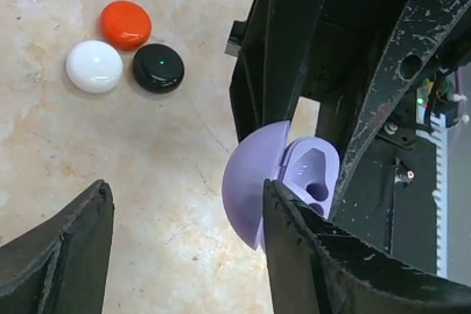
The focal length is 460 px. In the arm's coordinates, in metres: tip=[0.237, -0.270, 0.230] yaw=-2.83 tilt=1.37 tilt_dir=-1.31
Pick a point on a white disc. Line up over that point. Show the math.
White disc: pixel (92, 63)
Going straight down, the gripper lands at: (115, 294)
Offset right in the image ~ -0.037 m
Offset up in the image ~ 0.182 m
Image right, in the arm's axes = (cos(yaw), sin(yaw)) = (cos(-2.83), sin(-2.83)) = (-0.952, -0.307)
Image up, in the arm's axes = (-sin(yaw), cos(yaw)) = (0.307, -0.952)
Move = offset right * image right + offset up * image up = -0.037 * (-0.952, -0.307) + 0.182 * (0.307, -0.952) = (0.091, -0.162) m
New position = tip + move = (0.237, -0.270) + (0.091, -0.162) = (0.328, -0.432) m
Length of the move = sqrt(0.091**2 + (-0.162)**2) = 0.186 m
Lined up to begin with (within 0.02 m)? 0.186 >= 0.02, so no
